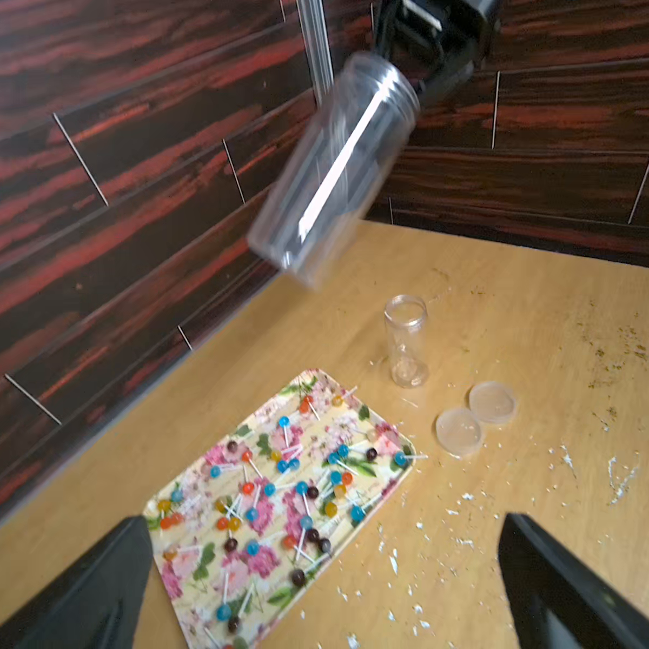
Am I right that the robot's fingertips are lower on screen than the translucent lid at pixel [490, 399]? yes
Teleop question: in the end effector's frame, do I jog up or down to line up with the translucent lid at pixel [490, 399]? down
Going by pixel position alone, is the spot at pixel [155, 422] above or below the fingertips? above
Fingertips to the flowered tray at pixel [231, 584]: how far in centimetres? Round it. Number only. 36
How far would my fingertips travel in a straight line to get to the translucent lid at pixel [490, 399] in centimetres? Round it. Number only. 44
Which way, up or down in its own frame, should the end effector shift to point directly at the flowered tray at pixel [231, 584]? down
